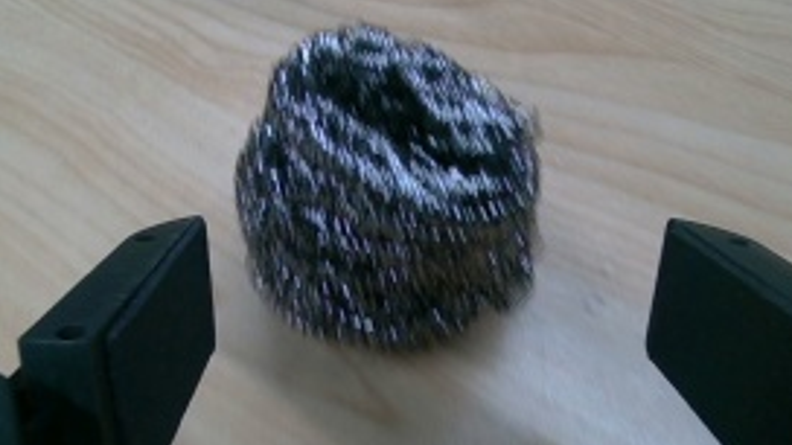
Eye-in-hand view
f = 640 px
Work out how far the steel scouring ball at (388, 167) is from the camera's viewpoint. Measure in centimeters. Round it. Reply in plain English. From the lens, the steel scouring ball at (388, 167) is about 10 centimeters away.
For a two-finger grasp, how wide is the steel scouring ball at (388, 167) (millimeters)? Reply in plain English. For the steel scouring ball at (388, 167), the width is 56 millimeters.
